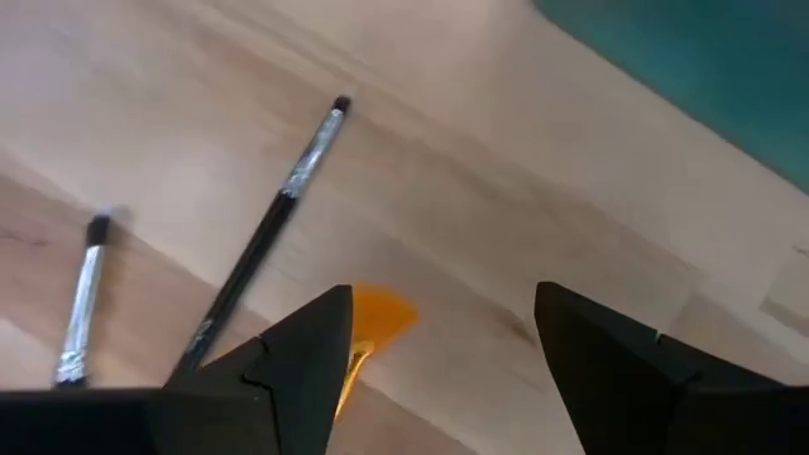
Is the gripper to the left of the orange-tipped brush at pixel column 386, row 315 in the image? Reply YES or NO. NO
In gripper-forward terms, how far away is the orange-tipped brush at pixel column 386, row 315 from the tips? 1.6 cm
